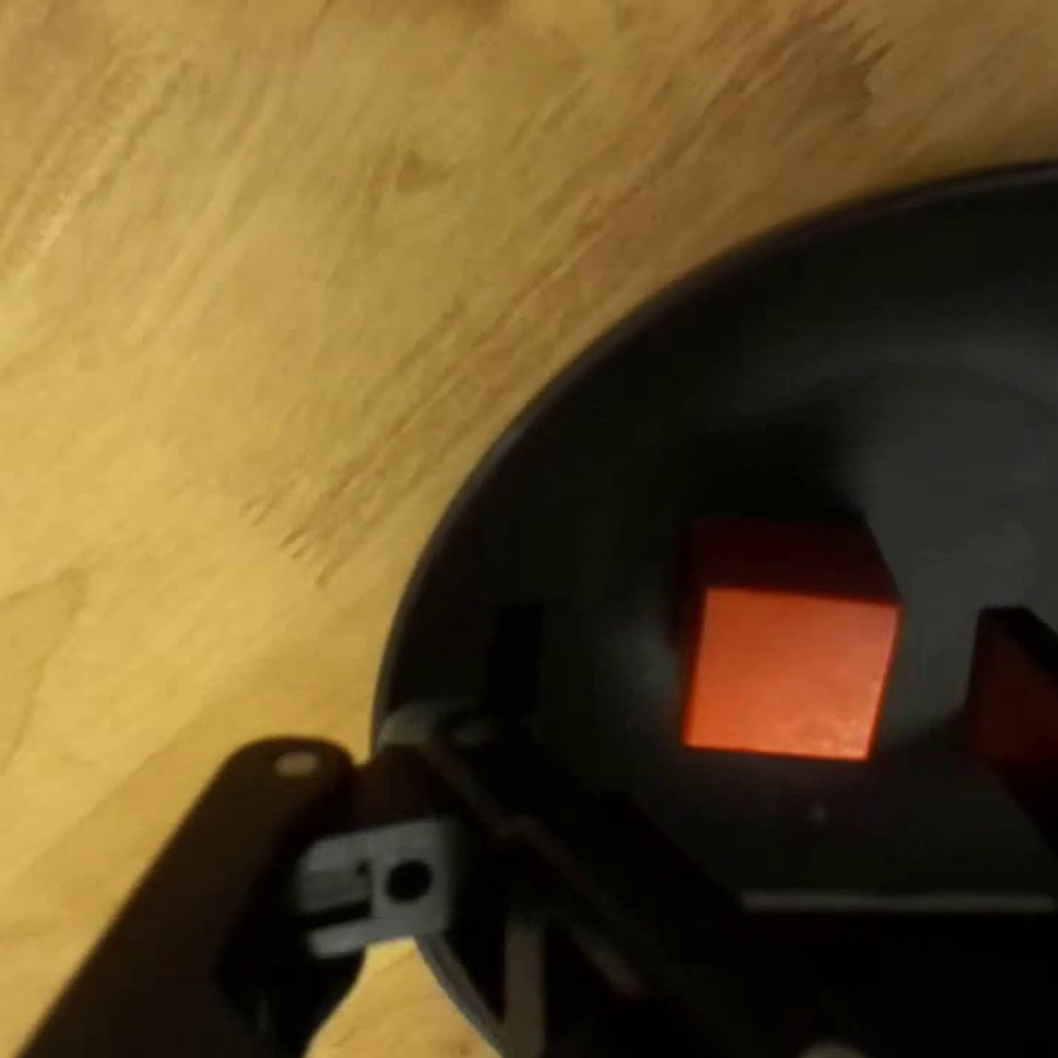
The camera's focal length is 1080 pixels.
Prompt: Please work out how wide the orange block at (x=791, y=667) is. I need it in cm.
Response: about 3.3 cm

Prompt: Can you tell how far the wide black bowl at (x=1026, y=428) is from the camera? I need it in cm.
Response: about 18.4 cm

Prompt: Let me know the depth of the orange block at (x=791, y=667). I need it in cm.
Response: about 17.3 cm

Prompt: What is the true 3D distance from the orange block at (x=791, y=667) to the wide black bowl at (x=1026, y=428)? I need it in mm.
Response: about 59 mm

